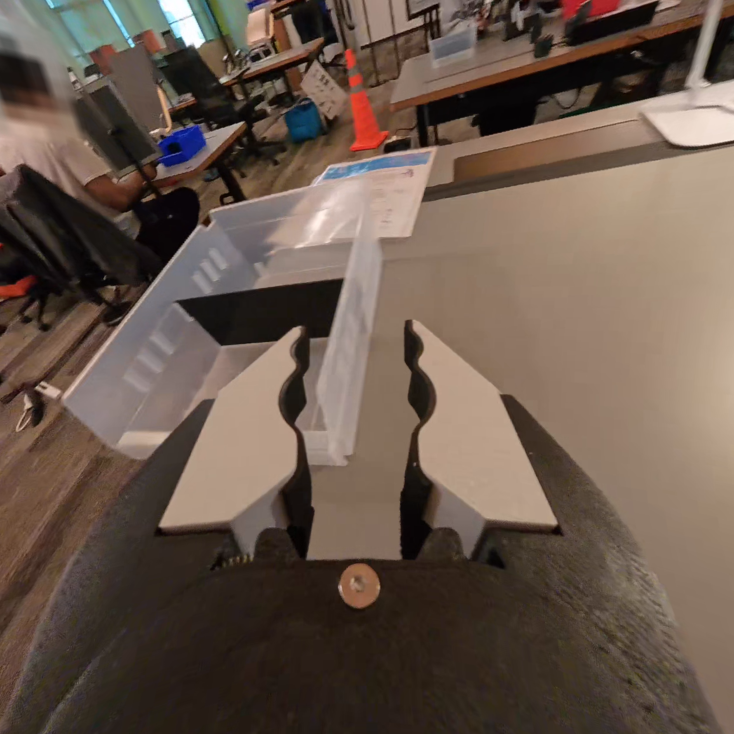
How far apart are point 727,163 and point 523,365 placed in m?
0.357

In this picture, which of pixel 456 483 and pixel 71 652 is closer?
pixel 71 652

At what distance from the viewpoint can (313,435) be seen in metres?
0.226

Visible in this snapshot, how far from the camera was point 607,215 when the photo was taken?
14.55 inches

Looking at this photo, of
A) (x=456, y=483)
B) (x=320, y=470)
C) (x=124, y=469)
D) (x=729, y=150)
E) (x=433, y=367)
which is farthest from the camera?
(x=124, y=469)

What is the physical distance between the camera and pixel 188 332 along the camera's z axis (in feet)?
1.166

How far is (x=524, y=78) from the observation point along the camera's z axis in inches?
53.71

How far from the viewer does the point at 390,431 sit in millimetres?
275

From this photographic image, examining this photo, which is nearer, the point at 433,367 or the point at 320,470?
the point at 433,367

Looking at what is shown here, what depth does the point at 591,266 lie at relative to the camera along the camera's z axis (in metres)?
0.330

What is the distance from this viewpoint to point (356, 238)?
283mm

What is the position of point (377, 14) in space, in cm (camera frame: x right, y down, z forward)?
(12.7, -475.7, 441.4)

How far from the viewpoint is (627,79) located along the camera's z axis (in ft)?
5.609

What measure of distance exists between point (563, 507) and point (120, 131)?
203.3 cm

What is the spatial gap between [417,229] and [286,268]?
0.189 metres

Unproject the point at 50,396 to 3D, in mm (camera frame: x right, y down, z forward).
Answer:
(-1876, 173, 1910)

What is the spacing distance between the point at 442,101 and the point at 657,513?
5.857 feet

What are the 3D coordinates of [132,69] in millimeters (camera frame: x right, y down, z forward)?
(-1472, -1864, 2010)

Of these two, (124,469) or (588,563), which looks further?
(124,469)

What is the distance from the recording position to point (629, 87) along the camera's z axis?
1.700 metres

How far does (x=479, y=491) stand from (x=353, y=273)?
0.225 metres

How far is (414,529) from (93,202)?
2.148 meters

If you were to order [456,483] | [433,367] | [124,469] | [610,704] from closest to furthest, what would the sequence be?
[610,704] → [456,483] → [433,367] → [124,469]
